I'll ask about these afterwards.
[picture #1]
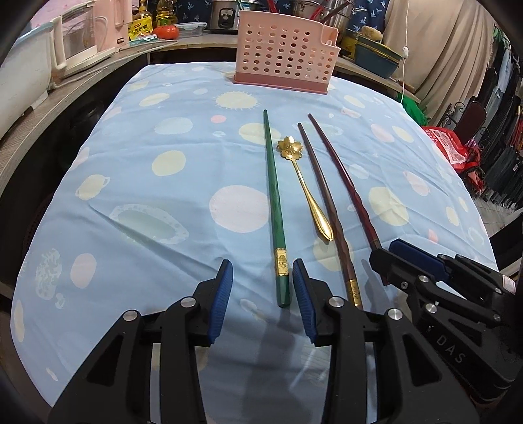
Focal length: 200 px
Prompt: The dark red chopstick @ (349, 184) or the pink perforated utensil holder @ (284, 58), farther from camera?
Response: the pink perforated utensil holder

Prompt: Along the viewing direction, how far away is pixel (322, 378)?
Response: about 9.0 centimeters

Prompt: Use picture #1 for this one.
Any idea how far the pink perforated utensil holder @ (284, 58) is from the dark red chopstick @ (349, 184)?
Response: about 25.4 centimeters

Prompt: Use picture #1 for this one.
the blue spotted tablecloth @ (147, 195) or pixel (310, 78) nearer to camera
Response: the blue spotted tablecloth @ (147, 195)

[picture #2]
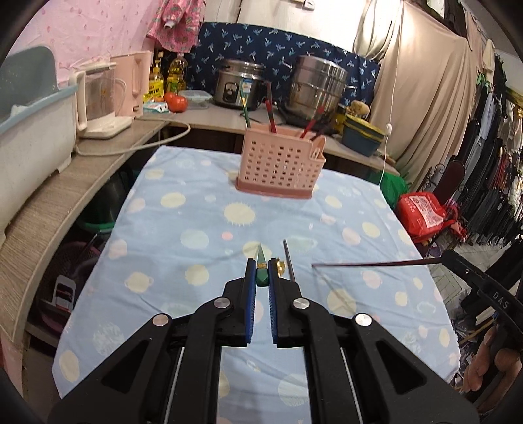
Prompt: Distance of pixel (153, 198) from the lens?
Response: about 36.8 centimeters

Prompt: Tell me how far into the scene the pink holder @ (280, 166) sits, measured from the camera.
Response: about 41.6 centimeters

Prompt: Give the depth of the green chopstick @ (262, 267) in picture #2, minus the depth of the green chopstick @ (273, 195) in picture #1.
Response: -4.5 centimeters

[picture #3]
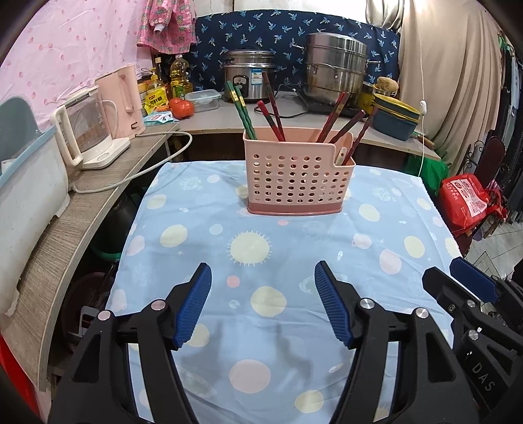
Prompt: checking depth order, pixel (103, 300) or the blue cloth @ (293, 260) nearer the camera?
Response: the blue cloth @ (293, 260)

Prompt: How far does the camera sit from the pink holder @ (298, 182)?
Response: about 32.0 centimeters

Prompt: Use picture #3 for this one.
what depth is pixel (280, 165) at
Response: about 30.2 centimeters

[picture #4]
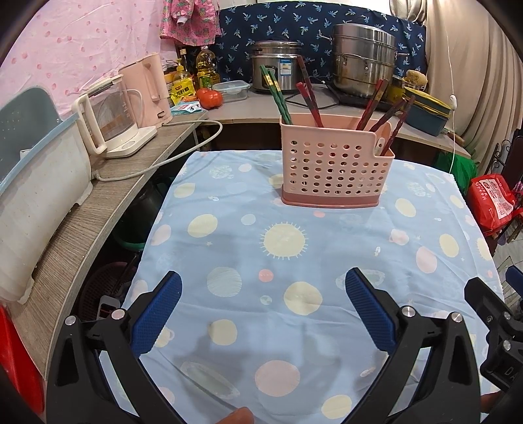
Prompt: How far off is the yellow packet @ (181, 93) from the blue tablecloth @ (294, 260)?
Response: about 80.0 centimeters

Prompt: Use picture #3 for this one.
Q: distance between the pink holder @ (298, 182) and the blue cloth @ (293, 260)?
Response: about 12.5 centimeters

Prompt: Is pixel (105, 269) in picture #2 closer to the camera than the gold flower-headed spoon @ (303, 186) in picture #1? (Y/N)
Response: N

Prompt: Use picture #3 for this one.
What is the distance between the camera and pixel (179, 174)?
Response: about 46.5 centimeters

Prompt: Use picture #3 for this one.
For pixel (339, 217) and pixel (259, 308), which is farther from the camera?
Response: pixel (339, 217)

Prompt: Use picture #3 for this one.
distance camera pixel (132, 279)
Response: about 26.1 centimeters

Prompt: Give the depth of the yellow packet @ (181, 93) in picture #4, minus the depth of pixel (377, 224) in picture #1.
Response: 52.4 centimeters

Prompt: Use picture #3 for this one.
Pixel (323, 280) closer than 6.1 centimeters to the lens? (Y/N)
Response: N

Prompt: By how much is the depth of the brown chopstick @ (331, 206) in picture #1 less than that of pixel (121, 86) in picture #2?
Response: 25.6 centimeters

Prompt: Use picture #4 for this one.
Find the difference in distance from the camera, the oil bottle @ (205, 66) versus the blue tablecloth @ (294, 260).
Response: about 46.7 centimeters

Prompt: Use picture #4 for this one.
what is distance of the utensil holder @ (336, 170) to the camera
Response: about 28.4 centimeters

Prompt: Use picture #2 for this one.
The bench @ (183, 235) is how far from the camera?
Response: about 31.7 centimeters

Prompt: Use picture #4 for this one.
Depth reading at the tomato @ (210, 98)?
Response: about 65.4 centimeters

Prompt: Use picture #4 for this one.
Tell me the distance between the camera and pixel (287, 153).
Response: about 28.5 centimeters

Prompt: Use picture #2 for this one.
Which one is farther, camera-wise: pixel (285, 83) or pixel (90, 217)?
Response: pixel (285, 83)

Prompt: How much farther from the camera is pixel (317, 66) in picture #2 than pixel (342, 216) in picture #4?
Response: 38.3 centimeters

